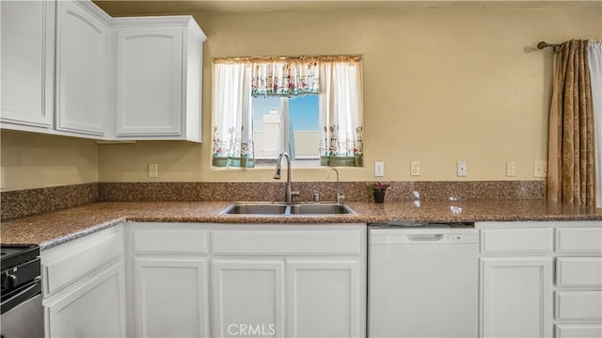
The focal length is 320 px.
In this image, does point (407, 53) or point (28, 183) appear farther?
point (407, 53)

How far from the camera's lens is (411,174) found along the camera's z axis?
2.38 meters

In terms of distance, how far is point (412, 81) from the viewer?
7.81 feet

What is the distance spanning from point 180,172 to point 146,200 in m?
0.32

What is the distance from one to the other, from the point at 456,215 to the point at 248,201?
1.41 meters

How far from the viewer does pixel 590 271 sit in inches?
67.6

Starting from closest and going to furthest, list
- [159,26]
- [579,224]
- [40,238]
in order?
[40,238] → [579,224] → [159,26]

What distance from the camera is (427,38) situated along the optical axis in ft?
7.80

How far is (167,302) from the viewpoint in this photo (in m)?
1.77

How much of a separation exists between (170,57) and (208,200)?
1030mm

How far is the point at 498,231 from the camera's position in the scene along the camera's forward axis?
1729 millimetres

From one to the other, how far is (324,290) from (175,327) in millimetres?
868

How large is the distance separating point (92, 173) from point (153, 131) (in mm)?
716

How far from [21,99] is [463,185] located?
268 centimetres

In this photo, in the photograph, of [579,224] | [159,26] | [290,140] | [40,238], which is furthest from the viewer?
[290,140]

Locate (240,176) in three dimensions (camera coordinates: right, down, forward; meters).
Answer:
(-0.46, 0.06, 2.41)

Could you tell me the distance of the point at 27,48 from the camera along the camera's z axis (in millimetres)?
1447

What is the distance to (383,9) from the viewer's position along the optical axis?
7.84 ft

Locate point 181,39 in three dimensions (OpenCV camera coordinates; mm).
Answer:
(-795, -861, 2090)

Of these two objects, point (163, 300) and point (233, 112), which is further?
point (233, 112)

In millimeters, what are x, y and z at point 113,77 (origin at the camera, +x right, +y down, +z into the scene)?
(-1239, -602, 2080)

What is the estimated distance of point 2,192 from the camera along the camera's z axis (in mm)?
1646

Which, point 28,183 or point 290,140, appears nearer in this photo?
point 28,183
